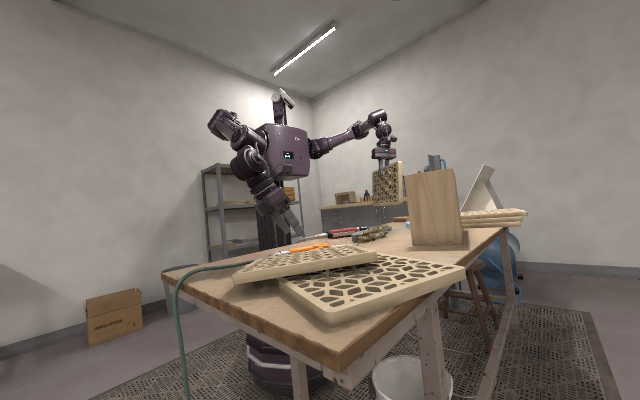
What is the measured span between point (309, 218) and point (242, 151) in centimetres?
364.5

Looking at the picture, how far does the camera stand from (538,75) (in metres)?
2.432

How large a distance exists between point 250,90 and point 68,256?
9.387 feet

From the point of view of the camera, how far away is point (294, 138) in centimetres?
129.4

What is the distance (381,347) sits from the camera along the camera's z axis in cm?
28.8

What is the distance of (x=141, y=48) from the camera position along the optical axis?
2648mm

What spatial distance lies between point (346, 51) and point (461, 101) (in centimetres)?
164.6

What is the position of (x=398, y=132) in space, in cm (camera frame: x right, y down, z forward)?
(112.5, -96.7, 345.4)

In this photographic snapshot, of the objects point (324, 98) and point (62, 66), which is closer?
point (62, 66)

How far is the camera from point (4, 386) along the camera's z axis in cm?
145.9

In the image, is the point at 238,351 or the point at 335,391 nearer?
the point at 335,391

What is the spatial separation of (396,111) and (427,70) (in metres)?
0.607

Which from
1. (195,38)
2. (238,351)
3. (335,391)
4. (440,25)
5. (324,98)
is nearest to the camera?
(335,391)

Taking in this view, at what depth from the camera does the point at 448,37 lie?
297.1cm

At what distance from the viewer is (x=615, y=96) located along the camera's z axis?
2103 mm

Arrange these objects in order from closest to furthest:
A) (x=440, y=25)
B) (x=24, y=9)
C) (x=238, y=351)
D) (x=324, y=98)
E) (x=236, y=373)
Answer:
(x=236, y=373) → (x=238, y=351) → (x=24, y=9) → (x=440, y=25) → (x=324, y=98)

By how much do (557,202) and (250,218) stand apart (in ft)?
11.422

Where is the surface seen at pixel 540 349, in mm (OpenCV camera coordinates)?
(1170, 793, 1279)

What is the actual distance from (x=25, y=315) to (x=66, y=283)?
29.2 centimetres

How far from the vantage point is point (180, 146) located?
2832 millimetres

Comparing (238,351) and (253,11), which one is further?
(253,11)

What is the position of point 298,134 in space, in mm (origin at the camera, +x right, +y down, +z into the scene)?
(-118, -359, 1321)

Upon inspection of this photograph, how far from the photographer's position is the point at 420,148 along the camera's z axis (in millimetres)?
3253
